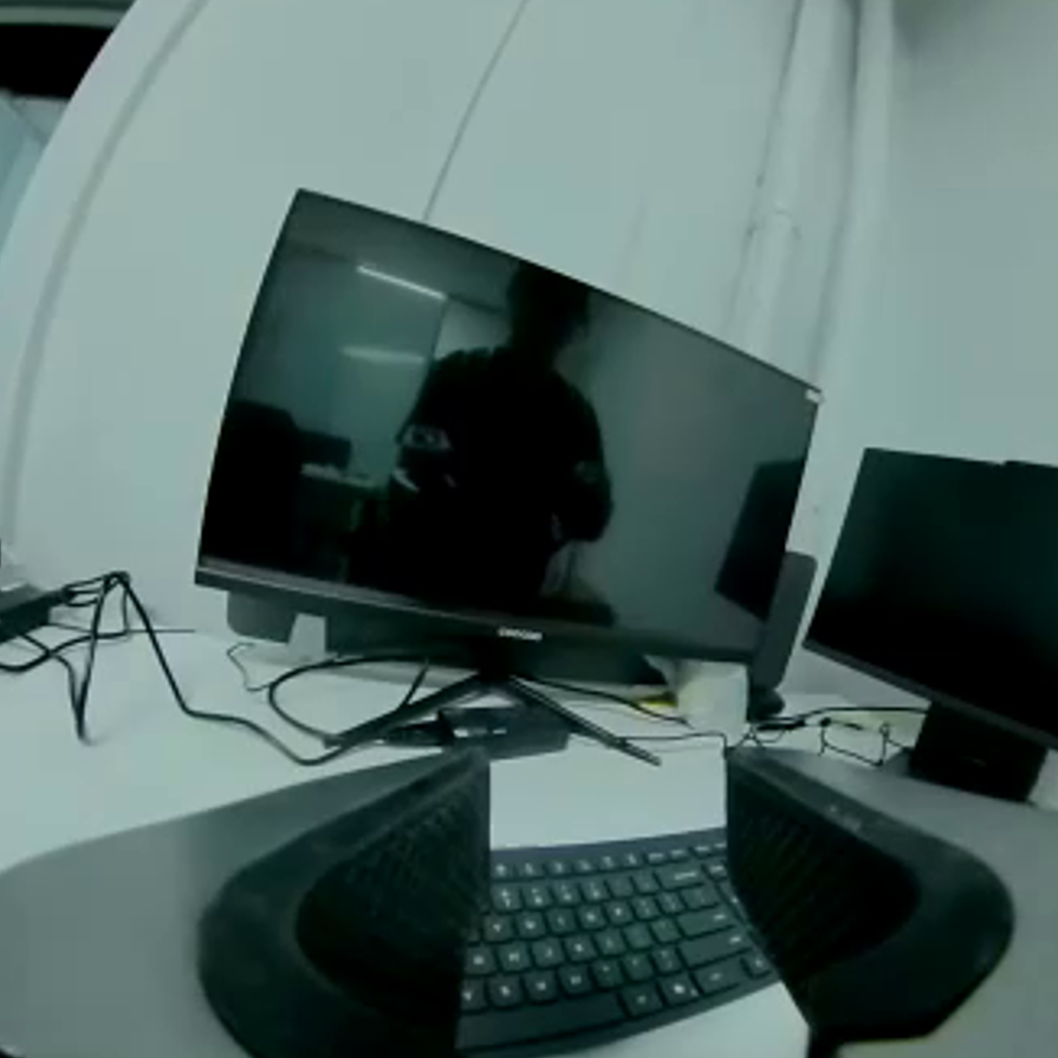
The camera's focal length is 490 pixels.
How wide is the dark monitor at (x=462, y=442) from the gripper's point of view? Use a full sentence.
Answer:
The real width of the dark monitor at (x=462, y=442) is roughly 0.357 m.
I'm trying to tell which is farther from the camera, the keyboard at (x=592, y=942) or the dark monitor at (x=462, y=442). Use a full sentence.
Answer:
Of the keyboard at (x=592, y=942) and the dark monitor at (x=462, y=442), the more remote from the camera is the dark monitor.
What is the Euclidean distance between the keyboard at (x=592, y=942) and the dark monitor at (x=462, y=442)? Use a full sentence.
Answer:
In the real scene, the keyboard at (x=592, y=942) and the dark monitor at (x=462, y=442) are separated by 0.391 m, point to point.
